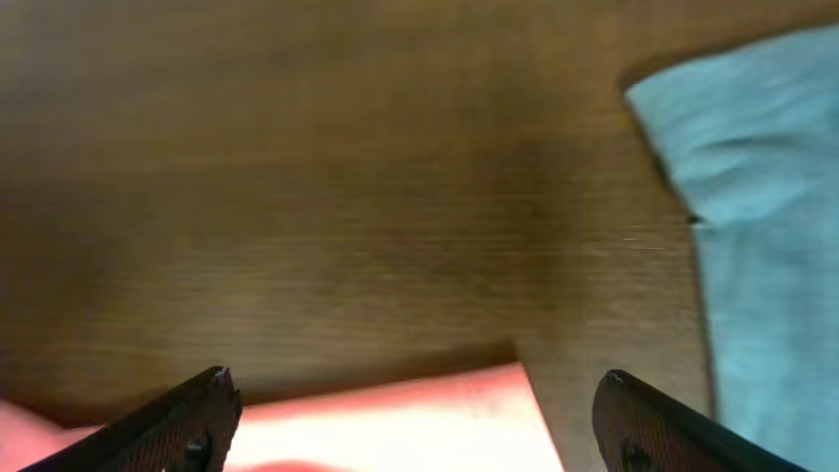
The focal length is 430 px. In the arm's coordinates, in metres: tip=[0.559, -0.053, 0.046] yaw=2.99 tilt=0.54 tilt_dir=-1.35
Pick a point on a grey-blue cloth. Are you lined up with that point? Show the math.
Grey-blue cloth: pixel (738, 110)
Where the gripper would land: (446, 349)
Offset right in the image ≈ 0.084 m
Offset up in the image ≈ 0.072 m
Image right, in the arm's axes = (cos(yaw), sin(yaw)) = (cos(2.99), sin(2.99)) = (-0.989, 0.151)
Image up, in the arm's axes = (-sin(yaw), cos(yaw)) = (-0.151, -0.989)
Move = offset right · image right + offset up · image up = 0.084 · (-0.989, 0.151) + 0.072 · (-0.151, -0.989) = (-0.094, -0.059) m
Target = tip + move = (0.559, -0.053) + (-0.094, -0.059) = (0.465, -0.112) m
Length of the move = √((-0.094)² + (-0.059)²) = 0.111 m
Lined up (within 0.02 m)? 0.111 ≥ 0.02, so no
